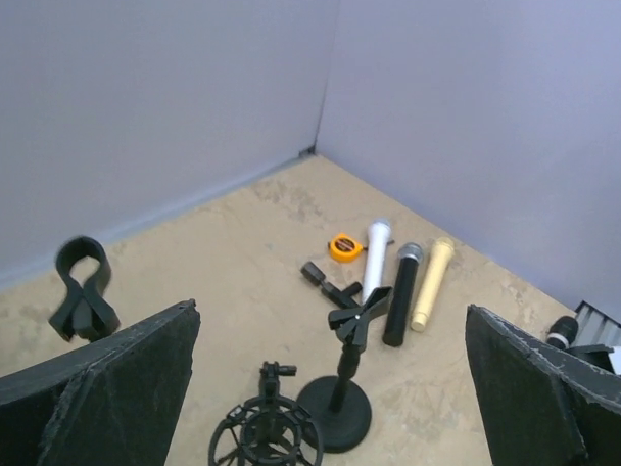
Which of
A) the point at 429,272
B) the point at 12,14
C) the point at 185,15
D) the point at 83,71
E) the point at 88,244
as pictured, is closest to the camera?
the point at 88,244

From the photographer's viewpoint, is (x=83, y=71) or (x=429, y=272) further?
(x=429, y=272)

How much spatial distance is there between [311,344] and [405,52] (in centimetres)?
60.9

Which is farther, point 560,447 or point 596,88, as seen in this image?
point 596,88

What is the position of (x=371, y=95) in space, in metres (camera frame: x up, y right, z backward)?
(0.310, 0.139, -0.988)

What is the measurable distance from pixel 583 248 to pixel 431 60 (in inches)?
18.44

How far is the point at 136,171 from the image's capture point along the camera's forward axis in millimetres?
814

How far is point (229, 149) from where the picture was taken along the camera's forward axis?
949mm

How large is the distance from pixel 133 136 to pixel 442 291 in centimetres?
61.6

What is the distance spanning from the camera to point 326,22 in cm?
95.3

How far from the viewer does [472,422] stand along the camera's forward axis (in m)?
0.62

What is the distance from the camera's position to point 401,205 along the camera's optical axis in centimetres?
101.8

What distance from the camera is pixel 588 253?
775 mm

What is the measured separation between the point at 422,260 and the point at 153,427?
809 mm

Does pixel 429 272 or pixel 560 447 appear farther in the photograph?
pixel 429 272

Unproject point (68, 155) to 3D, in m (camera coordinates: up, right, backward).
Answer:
(0.118, -0.368, -0.713)

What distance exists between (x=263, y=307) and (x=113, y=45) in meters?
0.45

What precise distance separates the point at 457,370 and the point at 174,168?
0.63 metres

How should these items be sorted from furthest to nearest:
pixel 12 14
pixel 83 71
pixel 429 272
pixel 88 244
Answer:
pixel 429 272, pixel 83 71, pixel 12 14, pixel 88 244

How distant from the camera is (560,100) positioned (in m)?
0.71

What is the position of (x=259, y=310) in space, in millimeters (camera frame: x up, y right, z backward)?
(-128, -82, -740)

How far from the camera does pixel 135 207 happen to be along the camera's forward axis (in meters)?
0.86

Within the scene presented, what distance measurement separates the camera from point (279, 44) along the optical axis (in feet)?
2.92
